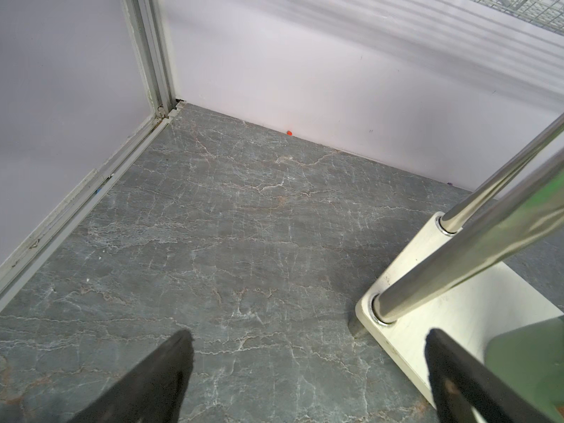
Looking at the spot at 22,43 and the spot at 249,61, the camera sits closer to the spot at 22,43.
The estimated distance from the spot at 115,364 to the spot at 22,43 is thirty-one centimetres.
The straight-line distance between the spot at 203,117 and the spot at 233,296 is thirty-one centimetres.
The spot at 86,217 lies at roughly thirty centimetres from the camera.
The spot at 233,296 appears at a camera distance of twenty-eight centimetres.
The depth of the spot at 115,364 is twenty-three centimetres.
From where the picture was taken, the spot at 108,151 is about forty centimetres away.
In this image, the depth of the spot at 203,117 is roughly forty-four centimetres.
